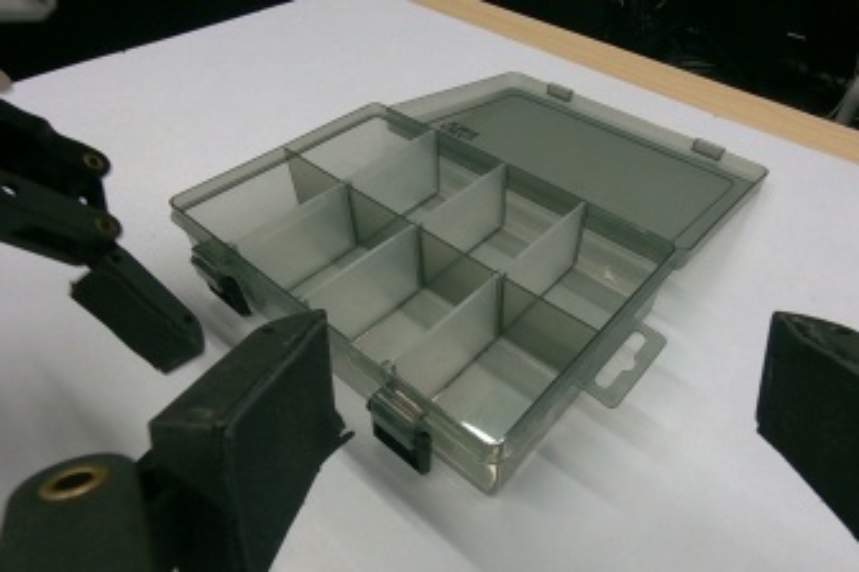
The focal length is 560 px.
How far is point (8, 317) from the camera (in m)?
0.258
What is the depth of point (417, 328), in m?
0.260
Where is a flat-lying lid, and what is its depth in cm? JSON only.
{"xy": [663, 177], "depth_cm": 34.7}
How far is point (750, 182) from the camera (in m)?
0.344
